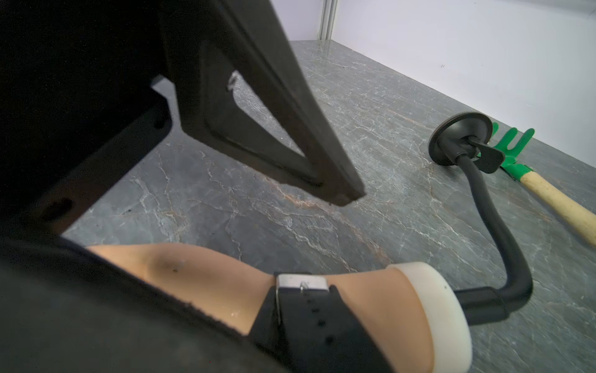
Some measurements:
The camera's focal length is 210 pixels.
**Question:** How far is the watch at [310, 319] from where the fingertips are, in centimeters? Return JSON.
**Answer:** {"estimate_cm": 3.5}

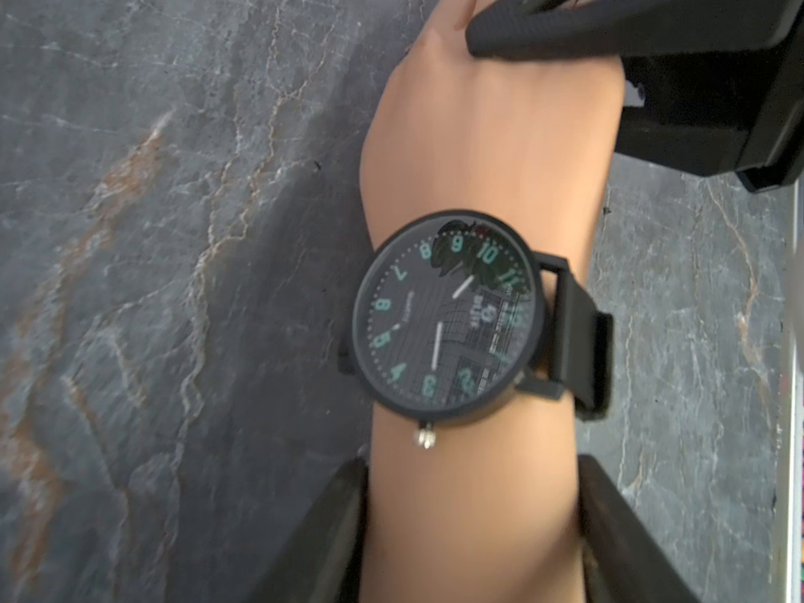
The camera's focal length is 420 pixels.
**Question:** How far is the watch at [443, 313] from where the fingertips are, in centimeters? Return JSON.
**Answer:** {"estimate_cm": 3.8}

